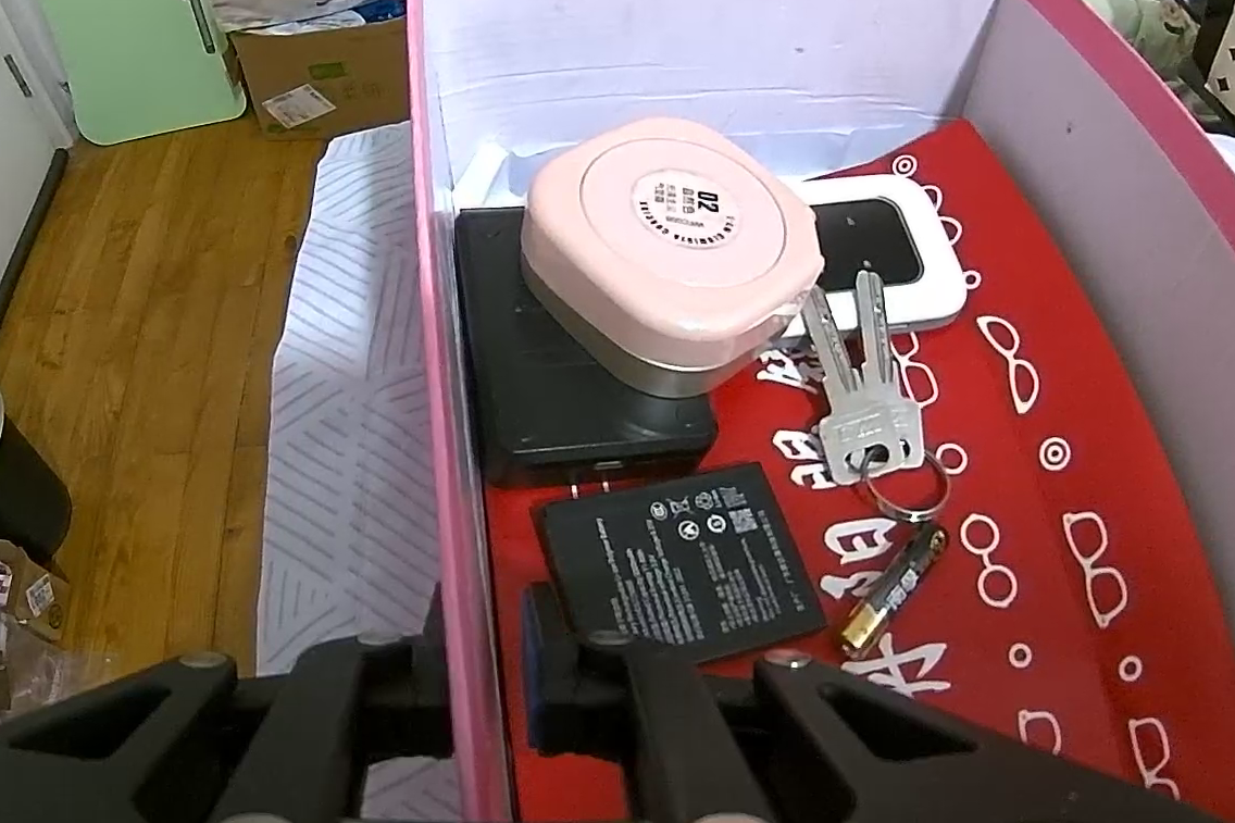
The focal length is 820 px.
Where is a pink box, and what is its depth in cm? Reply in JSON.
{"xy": [822, 41], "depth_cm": 23.8}
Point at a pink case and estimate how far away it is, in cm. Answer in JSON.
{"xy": [665, 248], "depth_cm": 20.1}
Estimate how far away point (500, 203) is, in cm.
27.3
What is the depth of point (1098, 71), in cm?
18.1
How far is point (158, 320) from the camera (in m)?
1.246
